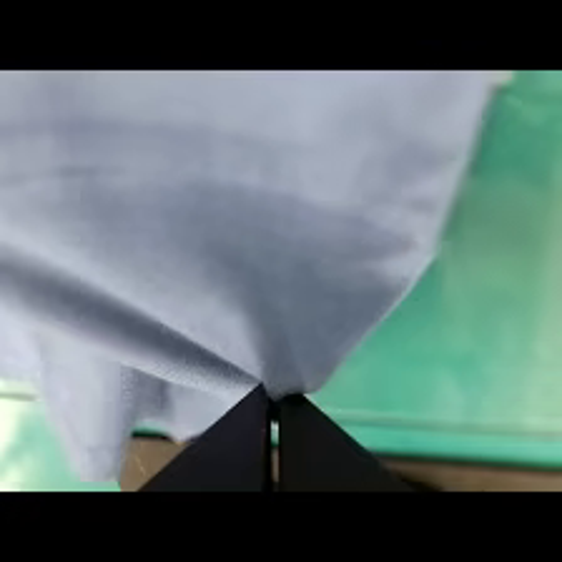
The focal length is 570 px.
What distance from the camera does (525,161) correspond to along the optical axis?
0.18 metres

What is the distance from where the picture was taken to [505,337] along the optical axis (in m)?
0.22

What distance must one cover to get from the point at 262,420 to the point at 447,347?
0.383ft

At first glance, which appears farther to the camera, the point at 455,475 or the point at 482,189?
the point at 455,475

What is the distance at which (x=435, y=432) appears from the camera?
253 mm

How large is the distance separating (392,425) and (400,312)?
0.06 m

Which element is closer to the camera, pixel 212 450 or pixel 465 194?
pixel 212 450

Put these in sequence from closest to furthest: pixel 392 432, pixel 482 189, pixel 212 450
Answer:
pixel 212 450
pixel 482 189
pixel 392 432

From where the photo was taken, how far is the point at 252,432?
0.13 m

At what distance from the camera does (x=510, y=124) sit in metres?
0.17

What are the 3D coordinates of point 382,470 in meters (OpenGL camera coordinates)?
(0.027, -0.030, -0.110)

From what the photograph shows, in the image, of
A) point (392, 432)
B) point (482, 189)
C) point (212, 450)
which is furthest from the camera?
point (392, 432)

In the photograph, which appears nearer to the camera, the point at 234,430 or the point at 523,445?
the point at 234,430

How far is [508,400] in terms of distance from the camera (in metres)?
0.23

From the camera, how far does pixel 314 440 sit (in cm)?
12.4

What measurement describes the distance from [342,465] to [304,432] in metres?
0.02

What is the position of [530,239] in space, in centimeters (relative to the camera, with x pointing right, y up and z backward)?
(9.5, 2.4, -19.1)

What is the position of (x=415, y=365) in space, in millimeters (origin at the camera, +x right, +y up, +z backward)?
(70, -21, -234)

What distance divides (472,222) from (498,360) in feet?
0.20

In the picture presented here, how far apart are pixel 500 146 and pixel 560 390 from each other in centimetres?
10.4

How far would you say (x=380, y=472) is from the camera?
0.11 m

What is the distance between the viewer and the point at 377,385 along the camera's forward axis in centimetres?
24.5

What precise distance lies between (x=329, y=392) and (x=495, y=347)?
7.1 cm
